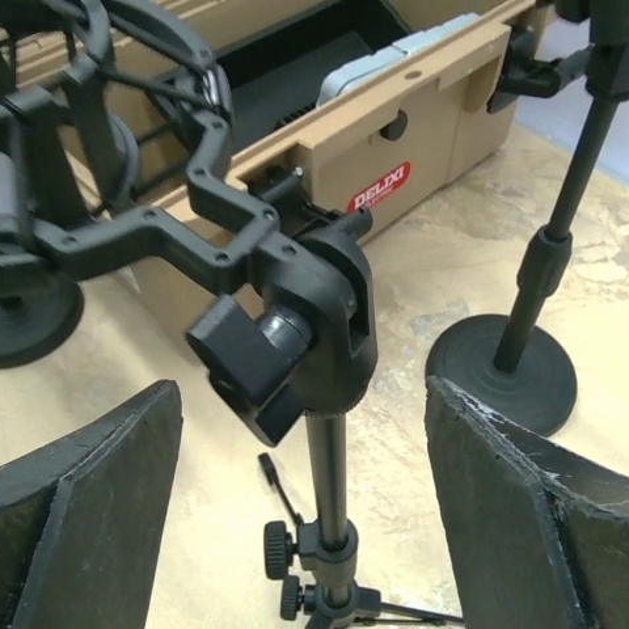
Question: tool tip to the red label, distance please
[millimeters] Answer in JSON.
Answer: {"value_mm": 374}

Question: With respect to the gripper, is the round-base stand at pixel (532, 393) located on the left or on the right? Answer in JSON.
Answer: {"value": "right"}

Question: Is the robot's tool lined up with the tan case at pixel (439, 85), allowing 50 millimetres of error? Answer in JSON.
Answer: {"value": false}

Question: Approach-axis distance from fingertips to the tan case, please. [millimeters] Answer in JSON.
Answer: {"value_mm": 313}

